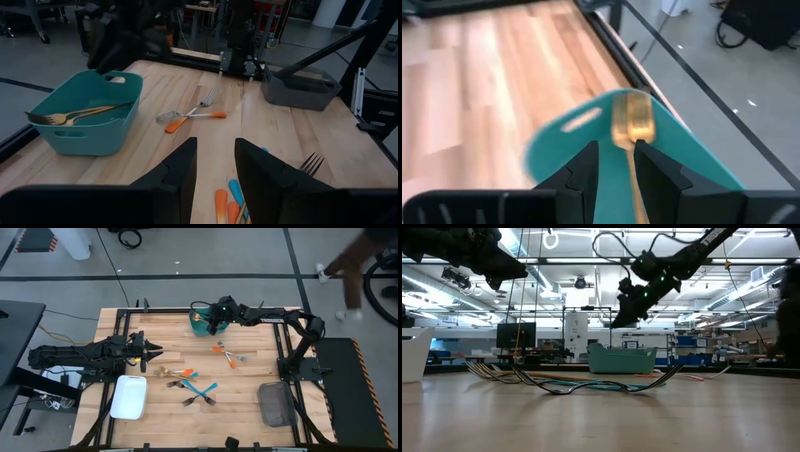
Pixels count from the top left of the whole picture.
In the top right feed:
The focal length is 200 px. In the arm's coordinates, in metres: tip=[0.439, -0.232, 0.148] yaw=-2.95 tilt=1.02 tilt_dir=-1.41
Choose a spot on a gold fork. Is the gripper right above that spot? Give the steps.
Gold fork: at (632, 124)
Spot straight below the gripper: (602, 208)
Gap right in the picture ≈ 0.028 m
Gap up in the picture ≈ 0.070 m
Picture right, in the arm's axes = (cos(yaw), sin(yaw)) = (cos(-2.95), sin(-2.95)) = (-0.982, -0.190)
Picture up, in the arm's axes = (-sin(yaw), cos(yaw)) = (0.190, -0.982)
Move = gap right · picture right + gap up · picture up = 0.028 · (-0.982, -0.190) + 0.070 · (0.190, -0.982) = (-0.014, -0.074) m
Goal = tip + move = (0.439, -0.232) + (-0.014, -0.074) = (0.425, -0.306) m
Length of the move = √((-0.014)² + (-0.074)²) = 0.075 m
Lined up (within 0.02 m)? 0.075 ≥ 0.02, so no
